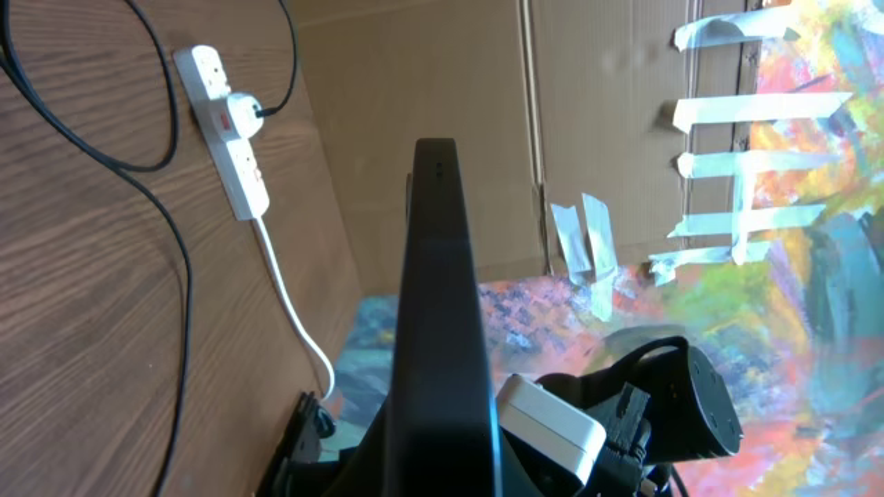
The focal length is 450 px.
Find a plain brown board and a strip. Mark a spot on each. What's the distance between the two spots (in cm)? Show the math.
Plain brown board: at (416, 68), depth ≈ 86.7 cm
Strip: at (771, 105), depth ≈ 86.9 cm
Gap in the image plane ≈ 69.8 cm
Depth gap = 86.9 - 86.7 = 0.2 cm
Straight-line distance = √(gap in the image plane² + depth gap²) = √(69.8² + 0.2²) = 69.8 cm
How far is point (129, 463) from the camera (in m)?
0.362
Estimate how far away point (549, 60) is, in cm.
85.0
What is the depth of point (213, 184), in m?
0.532
